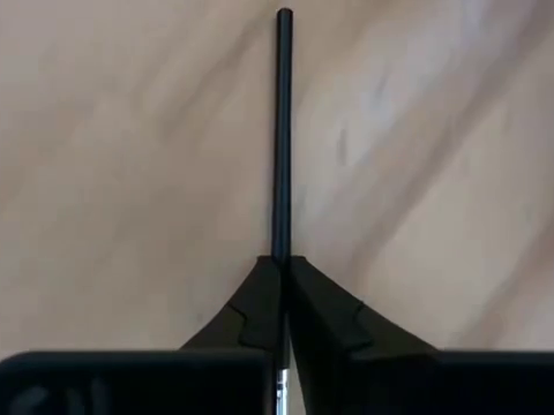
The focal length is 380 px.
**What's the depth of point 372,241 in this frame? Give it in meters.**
0.096 m

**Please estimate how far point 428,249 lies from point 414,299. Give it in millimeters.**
13 mm

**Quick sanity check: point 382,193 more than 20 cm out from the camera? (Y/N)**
N

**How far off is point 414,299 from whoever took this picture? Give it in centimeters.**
9.9 cm

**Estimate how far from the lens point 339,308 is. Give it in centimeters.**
7.4 cm

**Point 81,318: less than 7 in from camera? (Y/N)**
Y

